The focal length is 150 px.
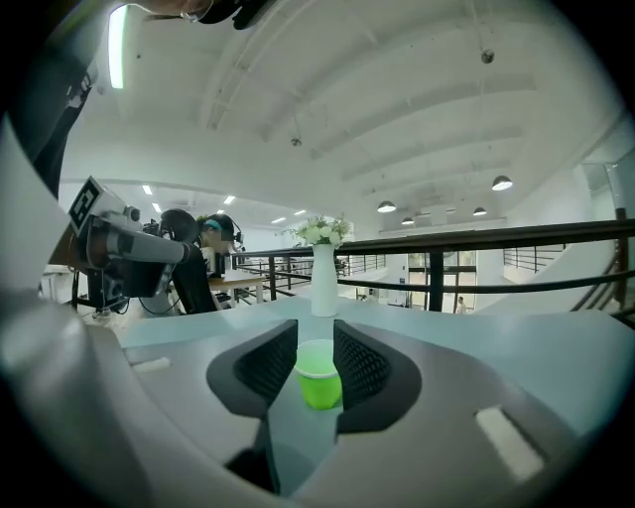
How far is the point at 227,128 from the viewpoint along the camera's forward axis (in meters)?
2.434

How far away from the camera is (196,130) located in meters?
2.017

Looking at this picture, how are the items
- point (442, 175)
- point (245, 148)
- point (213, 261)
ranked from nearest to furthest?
point (213, 261)
point (245, 148)
point (442, 175)

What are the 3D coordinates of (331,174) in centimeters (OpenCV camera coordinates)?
(45.7, -242.6, 459.4)

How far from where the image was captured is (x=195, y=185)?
225.2 cm

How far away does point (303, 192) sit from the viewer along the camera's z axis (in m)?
4.040

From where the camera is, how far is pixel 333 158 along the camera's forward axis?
13.367 ft

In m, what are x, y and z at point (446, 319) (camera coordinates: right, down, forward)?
(0.380, 0.210, 0.338)

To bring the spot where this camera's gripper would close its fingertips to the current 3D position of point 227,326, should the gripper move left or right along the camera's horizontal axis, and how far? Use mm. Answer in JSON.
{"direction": "left", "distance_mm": 261}

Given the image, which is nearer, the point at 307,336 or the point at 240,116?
the point at 307,336

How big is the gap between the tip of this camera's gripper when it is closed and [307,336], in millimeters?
298

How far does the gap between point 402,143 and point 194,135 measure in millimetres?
4830

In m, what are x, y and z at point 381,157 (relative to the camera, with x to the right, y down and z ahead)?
(1.899, -2.730, 3.900)

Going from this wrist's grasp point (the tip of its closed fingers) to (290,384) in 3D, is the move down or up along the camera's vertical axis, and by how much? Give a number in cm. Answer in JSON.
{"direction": "down", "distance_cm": 16.8}

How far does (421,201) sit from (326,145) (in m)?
4.394

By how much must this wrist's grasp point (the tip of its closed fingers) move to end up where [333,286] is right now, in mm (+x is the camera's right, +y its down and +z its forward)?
(60, 71, 379)

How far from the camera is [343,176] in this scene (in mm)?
4927

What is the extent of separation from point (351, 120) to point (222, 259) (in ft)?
11.976

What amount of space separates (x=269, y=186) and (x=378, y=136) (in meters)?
2.993

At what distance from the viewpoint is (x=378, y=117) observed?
2529 millimetres

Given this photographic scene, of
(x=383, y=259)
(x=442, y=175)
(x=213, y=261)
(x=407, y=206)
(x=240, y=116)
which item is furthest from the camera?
(x=383, y=259)

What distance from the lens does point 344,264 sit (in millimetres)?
5181

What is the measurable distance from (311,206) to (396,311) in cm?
408.0

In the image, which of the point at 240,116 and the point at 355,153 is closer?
the point at 240,116

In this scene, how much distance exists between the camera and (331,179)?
4649 millimetres

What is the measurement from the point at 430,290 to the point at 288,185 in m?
3.835

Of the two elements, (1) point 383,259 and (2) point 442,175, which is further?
(1) point 383,259
